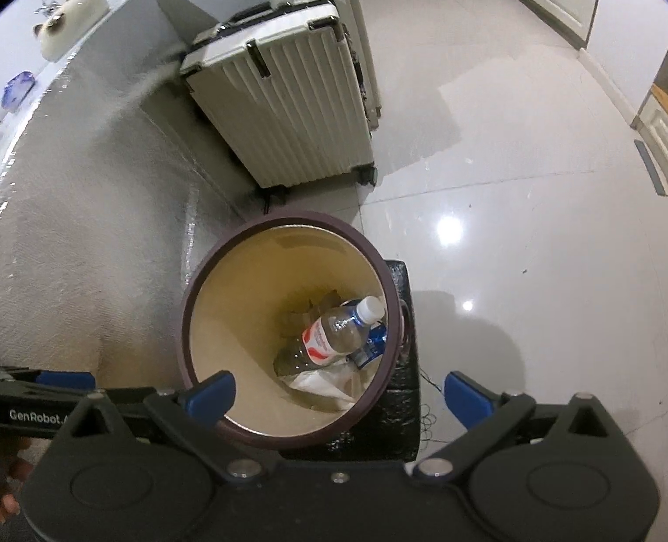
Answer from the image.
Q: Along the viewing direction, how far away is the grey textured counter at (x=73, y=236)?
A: 11.7in
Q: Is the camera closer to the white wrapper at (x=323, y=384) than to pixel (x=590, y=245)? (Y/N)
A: Y
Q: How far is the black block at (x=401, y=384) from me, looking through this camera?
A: 20.1in
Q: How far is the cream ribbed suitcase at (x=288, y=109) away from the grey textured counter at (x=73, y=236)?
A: 21.0in
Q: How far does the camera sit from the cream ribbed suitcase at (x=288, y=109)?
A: 26.4in
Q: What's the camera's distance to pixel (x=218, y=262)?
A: 14.7in
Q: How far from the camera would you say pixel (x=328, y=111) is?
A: 27.2in
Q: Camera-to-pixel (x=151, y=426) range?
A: 2.9in
